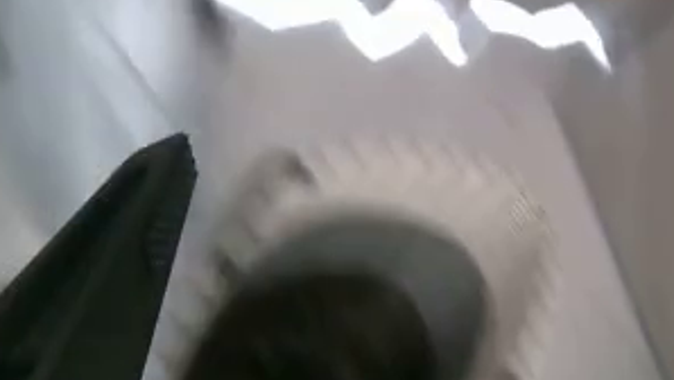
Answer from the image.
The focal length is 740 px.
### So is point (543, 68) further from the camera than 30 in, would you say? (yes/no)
yes

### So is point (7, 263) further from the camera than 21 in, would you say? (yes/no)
yes

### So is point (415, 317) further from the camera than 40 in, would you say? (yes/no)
yes

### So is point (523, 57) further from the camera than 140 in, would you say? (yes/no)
no

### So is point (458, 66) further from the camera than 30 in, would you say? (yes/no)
yes

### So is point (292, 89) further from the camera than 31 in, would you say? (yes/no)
yes

